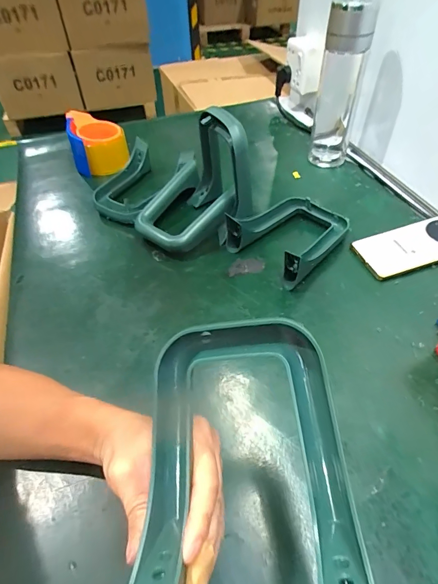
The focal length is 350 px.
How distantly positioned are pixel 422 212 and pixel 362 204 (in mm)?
88

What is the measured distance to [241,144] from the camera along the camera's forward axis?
18.30 inches

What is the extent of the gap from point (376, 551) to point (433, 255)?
1.196 ft

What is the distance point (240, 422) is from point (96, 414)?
0.445 feet

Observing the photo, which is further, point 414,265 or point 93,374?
point 414,265

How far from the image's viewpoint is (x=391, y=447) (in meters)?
0.328

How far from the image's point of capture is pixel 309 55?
69.7 cm

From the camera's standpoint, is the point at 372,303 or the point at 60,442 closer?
the point at 60,442

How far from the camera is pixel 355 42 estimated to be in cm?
52.8

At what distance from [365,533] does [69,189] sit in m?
0.637

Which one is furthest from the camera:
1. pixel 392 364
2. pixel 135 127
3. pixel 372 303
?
pixel 135 127

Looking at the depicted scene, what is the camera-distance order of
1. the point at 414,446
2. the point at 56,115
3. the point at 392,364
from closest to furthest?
the point at 414,446
the point at 392,364
the point at 56,115

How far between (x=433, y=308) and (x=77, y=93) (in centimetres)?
266.8

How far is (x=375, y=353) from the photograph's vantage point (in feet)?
1.280

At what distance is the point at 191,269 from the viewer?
49.6cm

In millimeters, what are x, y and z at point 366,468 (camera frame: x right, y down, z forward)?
(132, 158, 315)

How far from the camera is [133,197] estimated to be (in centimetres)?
59.4

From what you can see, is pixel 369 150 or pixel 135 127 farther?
pixel 135 127

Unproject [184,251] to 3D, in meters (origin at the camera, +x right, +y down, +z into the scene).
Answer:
(-0.049, -0.057, 0.501)

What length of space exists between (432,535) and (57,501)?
0.313 metres

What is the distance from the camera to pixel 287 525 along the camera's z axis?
0.290 metres

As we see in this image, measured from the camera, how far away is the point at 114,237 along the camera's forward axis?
56.2 cm

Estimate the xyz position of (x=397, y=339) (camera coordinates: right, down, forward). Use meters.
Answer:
(0.203, 0.055, 0.403)
